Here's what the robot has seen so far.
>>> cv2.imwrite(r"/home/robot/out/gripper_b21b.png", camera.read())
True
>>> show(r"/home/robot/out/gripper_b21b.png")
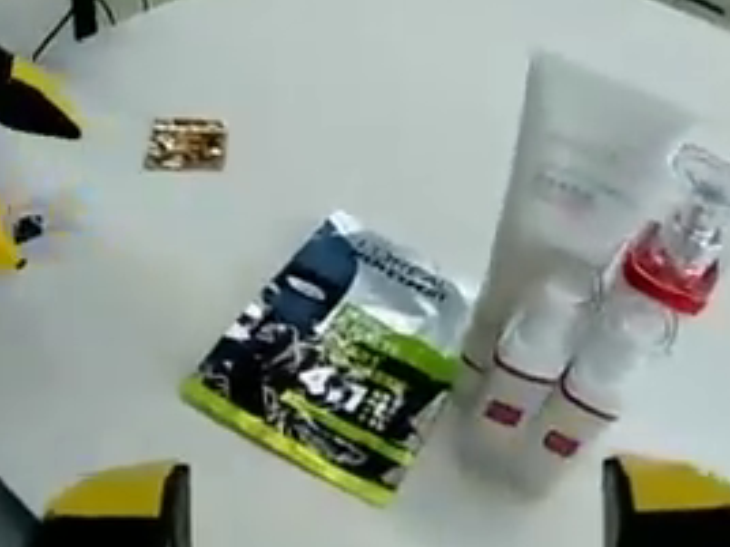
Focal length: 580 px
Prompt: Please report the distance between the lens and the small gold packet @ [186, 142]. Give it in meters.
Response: 0.432 meters

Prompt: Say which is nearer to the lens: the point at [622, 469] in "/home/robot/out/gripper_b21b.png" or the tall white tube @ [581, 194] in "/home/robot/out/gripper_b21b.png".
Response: The point at [622, 469] in "/home/robot/out/gripper_b21b.png"

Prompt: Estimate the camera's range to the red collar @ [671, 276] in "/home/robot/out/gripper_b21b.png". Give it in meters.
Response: 0.189 meters

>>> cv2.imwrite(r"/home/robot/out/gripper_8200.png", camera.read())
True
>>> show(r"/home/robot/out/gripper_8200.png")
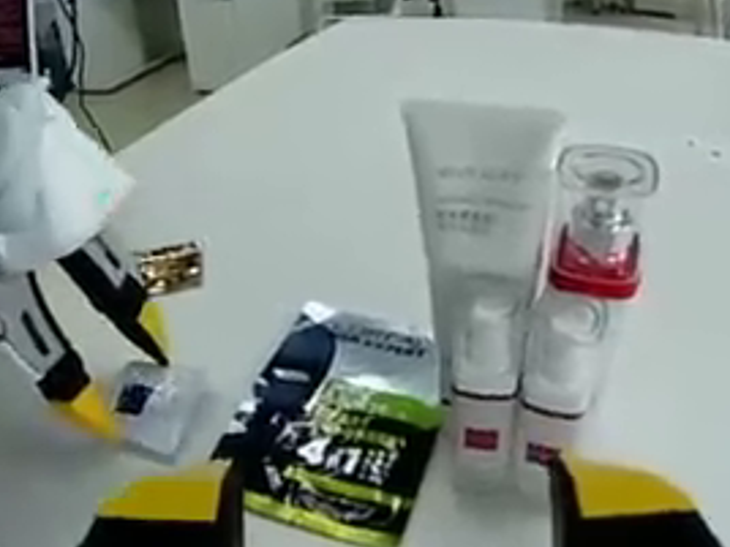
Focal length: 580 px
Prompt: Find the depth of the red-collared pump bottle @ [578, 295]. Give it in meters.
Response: 0.205 meters

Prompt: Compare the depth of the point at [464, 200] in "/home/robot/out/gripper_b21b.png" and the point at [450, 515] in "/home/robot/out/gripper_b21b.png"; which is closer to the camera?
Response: The point at [450, 515] in "/home/robot/out/gripper_b21b.png"

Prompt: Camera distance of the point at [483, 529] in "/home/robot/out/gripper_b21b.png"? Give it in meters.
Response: 0.246 meters

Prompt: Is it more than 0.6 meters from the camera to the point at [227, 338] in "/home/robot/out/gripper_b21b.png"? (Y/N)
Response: N

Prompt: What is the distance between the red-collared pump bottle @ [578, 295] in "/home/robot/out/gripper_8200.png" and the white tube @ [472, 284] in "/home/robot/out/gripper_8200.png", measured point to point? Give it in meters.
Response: 0.044 meters

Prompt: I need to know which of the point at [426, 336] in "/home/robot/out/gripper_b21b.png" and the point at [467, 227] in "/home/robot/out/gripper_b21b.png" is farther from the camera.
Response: The point at [467, 227] in "/home/robot/out/gripper_b21b.png"

